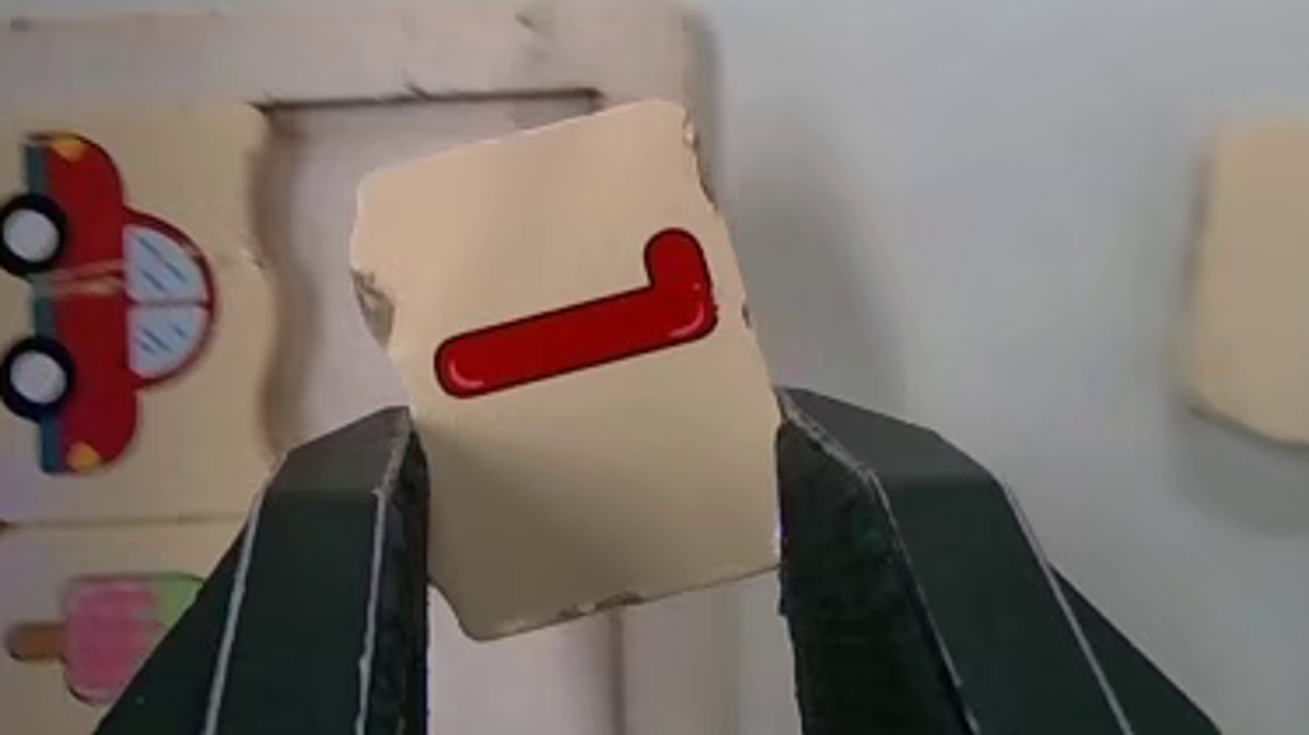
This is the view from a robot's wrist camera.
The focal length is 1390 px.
Q: The number tile located at (x=547, y=278), length end to end (millimetres)? Number only.
A: 34
Q: What gripper opening do I need for the number tile located at (x=547, y=278) (millimetres)? Number only.
A: 24
Q: From the camera, how far is the number tile located at (x=547, y=278) (millimetres)? Number only.
A: 99
